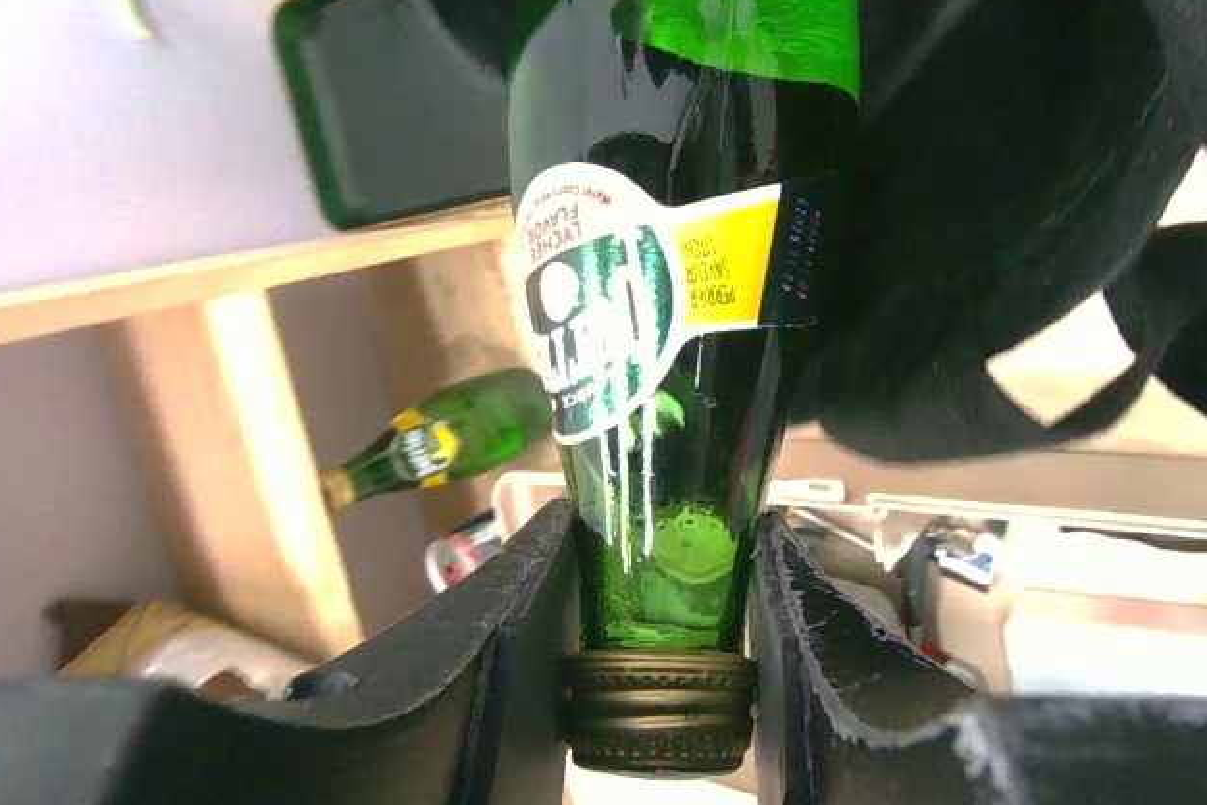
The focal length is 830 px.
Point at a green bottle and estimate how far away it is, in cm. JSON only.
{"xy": [476, 424], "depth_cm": 57.2}
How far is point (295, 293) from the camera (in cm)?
68.1
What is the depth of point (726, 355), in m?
0.123
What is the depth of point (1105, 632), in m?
0.419
